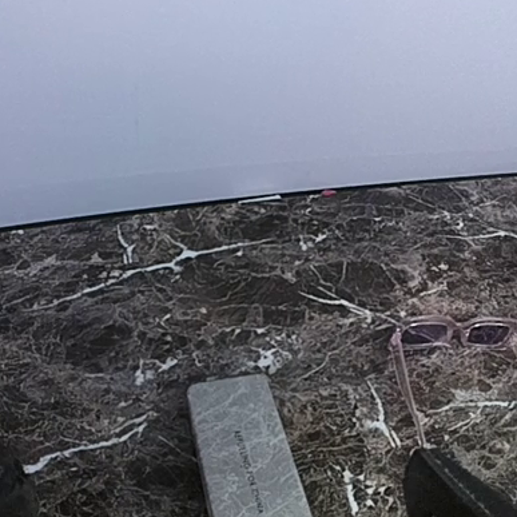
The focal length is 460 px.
The horizontal offset in the image from the tool tip to the grey case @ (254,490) is 26 millimetres right.
The remaining forward travel before the fingers are even with the grey case is 128 millimetres.
From the hand camera's perspective, the grey case is offset from the gripper centerline by 185 millimetres down.
